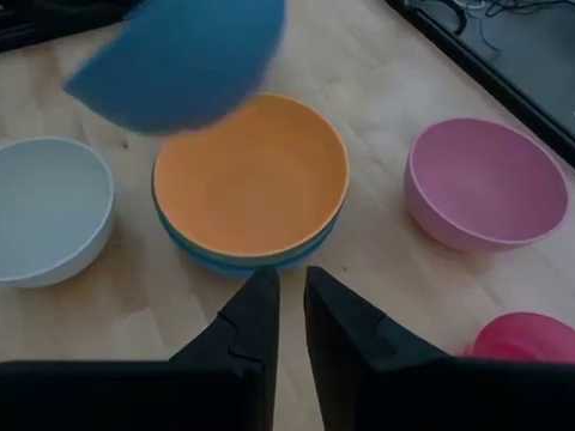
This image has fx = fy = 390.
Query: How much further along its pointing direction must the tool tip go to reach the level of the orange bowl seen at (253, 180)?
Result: Approximately 27.3 centimetres.
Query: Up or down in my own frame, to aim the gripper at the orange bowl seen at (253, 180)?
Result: Down.
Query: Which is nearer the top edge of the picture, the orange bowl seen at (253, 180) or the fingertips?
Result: The orange bowl seen at (253, 180).
